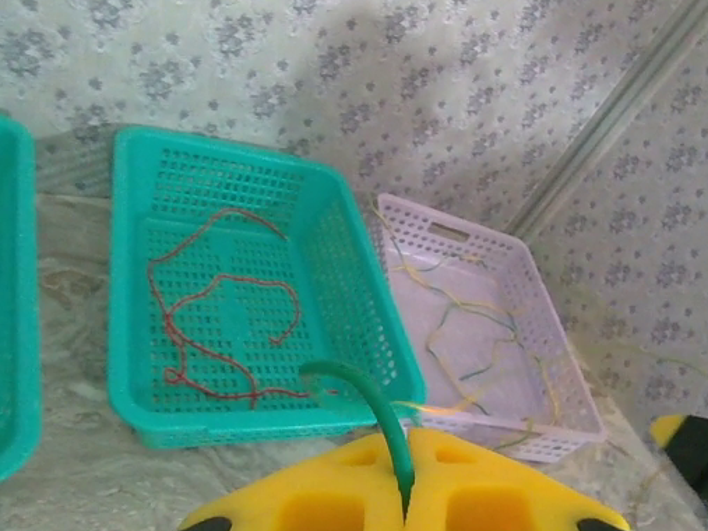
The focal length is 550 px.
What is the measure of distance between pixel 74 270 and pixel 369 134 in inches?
14.96

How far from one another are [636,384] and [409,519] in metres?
0.895

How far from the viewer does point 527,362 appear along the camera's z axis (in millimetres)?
733

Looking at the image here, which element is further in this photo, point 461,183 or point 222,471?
point 461,183

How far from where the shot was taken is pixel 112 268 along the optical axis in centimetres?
45.0

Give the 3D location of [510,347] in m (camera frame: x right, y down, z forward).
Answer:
(0.219, 0.114, 0.754)

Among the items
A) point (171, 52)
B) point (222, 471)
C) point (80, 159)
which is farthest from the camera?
point (80, 159)

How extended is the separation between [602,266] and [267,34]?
63.7cm

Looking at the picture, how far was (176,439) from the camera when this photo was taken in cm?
44.9

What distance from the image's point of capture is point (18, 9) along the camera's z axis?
1.567 ft

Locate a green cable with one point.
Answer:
(390, 424)

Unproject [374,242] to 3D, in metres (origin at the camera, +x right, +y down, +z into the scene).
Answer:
(0.028, -0.030, 0.712)

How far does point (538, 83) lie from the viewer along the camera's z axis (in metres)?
0.757

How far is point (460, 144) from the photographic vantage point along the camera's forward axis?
0.796m

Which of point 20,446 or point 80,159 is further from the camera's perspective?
point 80,159

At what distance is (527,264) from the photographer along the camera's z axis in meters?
0.795

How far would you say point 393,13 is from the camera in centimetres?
59.8

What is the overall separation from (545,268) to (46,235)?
773 millimetres

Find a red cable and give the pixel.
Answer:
[252,281]
